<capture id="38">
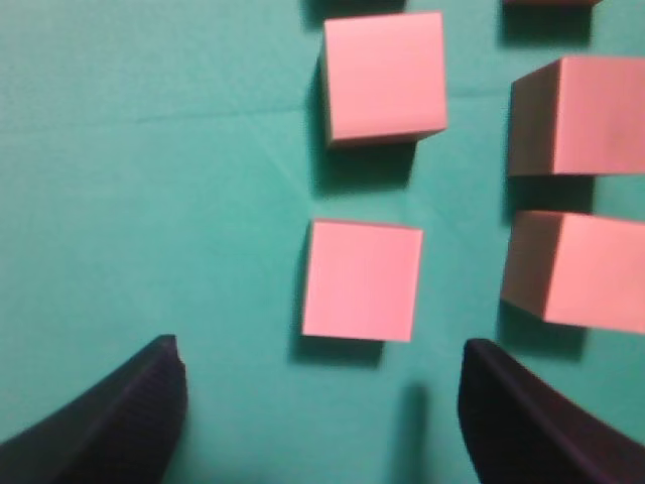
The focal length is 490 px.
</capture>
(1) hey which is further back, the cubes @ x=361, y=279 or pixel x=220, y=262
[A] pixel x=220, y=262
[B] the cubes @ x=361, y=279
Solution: [A] pixel x=220, y=262
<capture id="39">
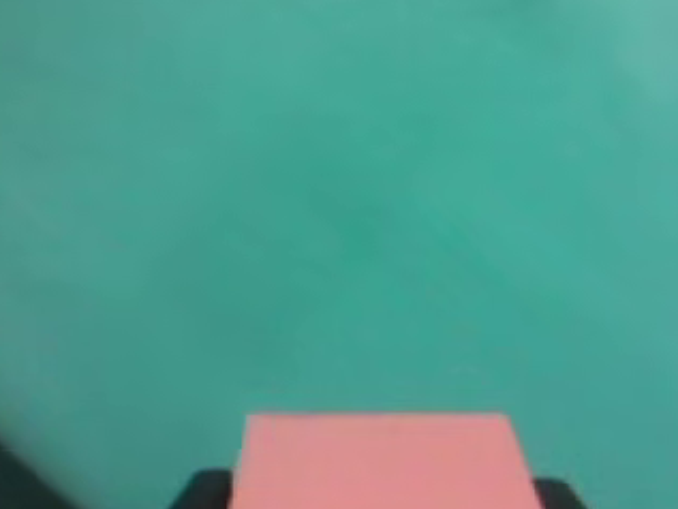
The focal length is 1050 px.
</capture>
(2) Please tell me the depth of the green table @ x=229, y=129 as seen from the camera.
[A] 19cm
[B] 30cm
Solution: [B] 30cm
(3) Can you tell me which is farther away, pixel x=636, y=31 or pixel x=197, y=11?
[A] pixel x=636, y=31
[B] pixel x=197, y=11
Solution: [B] pixel x=197, y=11
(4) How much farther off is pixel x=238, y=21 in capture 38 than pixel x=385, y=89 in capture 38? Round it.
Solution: 3cm.
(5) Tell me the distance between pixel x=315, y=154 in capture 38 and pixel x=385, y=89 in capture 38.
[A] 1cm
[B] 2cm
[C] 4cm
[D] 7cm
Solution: [C] 4cm
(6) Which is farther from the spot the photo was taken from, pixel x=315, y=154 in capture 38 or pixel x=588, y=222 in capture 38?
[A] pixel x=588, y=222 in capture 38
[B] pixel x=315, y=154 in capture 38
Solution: [B] pixel x=315, y=154 in capture 38
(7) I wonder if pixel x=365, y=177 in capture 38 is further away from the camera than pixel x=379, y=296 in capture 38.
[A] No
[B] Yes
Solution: [B] Yes
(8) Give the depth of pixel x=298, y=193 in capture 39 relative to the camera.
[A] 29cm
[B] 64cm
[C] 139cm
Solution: [A] 29cm
